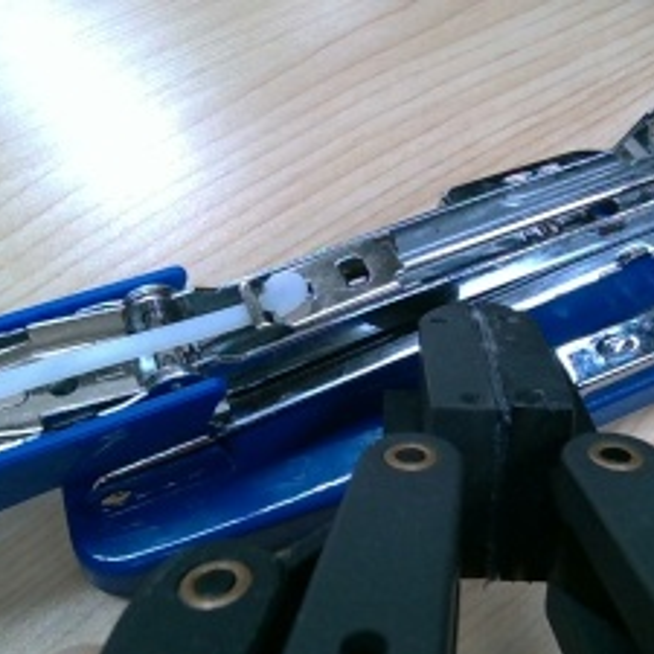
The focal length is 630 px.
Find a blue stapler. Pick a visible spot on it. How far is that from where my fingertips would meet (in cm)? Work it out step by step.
Where the fingertips would meet: at (463, 390), depth ≈ 11.4 cm
Blue stapler: at (172, 399), depth ≈ 8.8 cm
Forward = object depth - fingertip depth = 8.8 - 11.4 = -2.6 cm
Right of the fingertips ≈ -4.3 cm
Down from the fingertips ≈ 0.0 cm
Straight-line distance = √(forward² + right² + down²) = √((-2.6)² + (-4.3)² + 0.0²) = 5.0 cm
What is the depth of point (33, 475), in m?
0.087
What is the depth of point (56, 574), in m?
0.106
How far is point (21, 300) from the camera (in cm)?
13.8
